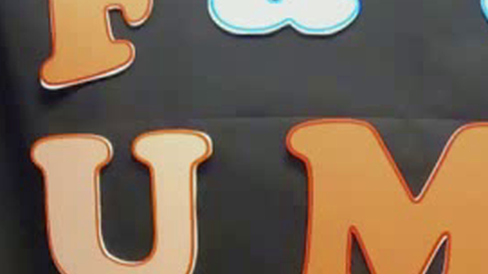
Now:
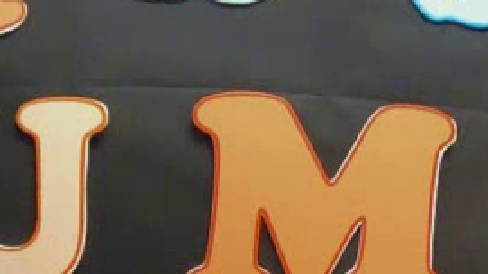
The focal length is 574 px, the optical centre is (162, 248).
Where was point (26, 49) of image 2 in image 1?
[136, 86]
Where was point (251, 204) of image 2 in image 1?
[342, 222]
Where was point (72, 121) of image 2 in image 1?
[181, 151]
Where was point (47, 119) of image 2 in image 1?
[159, 150]
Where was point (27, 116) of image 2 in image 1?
[142, 147]
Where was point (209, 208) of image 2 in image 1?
[305, 226]
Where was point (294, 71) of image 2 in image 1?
[378, 95]
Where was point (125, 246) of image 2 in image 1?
[233, 261]
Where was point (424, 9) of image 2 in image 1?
out of view
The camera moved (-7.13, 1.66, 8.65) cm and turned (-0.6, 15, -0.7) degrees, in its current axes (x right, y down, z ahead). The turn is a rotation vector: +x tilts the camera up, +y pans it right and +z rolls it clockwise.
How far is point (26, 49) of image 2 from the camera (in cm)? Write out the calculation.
Match in image 1: (136, 86)
Lens distortion: too large to triangulate
Estimated depth: about 78.1 cm
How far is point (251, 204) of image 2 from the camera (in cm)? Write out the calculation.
Match in image 1: (342, 222)
Lens distortion: too large to triangulate
Estimated depth: about 77.1 cm
